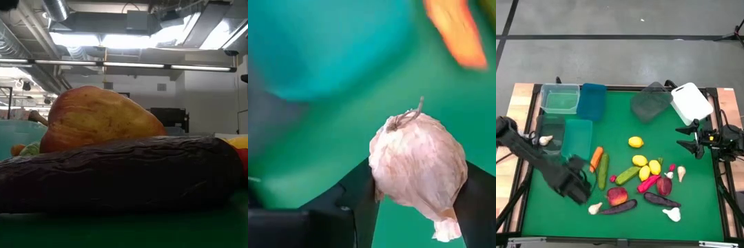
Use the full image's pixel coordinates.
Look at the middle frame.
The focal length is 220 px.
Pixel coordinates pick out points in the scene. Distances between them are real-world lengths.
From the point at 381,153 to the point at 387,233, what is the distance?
206mm

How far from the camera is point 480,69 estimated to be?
0.211 m

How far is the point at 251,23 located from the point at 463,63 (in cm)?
24.2

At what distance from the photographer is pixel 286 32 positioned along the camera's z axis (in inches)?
10.39

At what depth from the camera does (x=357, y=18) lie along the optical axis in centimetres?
24.0

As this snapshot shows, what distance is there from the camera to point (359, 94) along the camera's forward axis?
0.257m

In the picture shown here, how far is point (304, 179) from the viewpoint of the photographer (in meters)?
0.292

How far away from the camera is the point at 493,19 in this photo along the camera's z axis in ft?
0.622

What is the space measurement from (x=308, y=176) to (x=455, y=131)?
0.189 meters

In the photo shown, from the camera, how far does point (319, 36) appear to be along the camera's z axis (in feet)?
0.832

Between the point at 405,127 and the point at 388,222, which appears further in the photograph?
the point at 388,222

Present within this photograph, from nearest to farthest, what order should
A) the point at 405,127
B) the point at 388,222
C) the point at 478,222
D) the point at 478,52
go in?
the point at 478,222, the point at 405,127, the point at 478,52, the point at 388,222

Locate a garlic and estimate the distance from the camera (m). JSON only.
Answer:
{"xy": [418, 165], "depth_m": 0.080}

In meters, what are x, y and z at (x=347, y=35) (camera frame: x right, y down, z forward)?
(-0.026, -0.096, 0.244)

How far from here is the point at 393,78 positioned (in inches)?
9.54

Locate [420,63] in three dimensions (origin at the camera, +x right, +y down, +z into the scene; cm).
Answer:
(5.1, -6.4, 23.0)

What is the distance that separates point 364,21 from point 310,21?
0.063 m

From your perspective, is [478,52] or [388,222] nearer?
[478,52]
